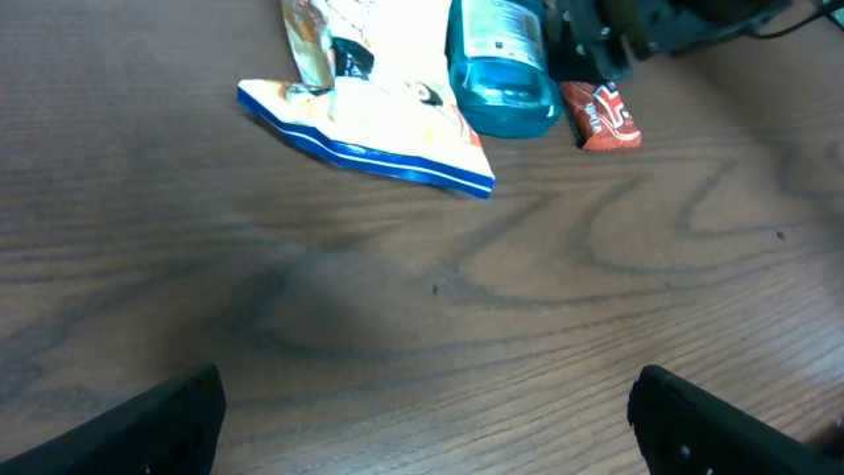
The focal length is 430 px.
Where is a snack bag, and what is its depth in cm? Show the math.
Pixel: (604, 127)
Edges: (590, 84), (612, 149)
Apparent size = sqrt((612 - 590)^2 + (149 - 84)^2) = 69 px
True size ≈ 4.9 cm
Distance = focal length * true size / apparent size = 430 * 4.9 / 69 = 30.5 cm
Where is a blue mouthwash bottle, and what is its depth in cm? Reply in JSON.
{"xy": [505, 87], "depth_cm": 26.9}
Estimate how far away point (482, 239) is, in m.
0.26
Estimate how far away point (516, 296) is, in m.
0.25
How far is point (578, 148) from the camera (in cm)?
31.3
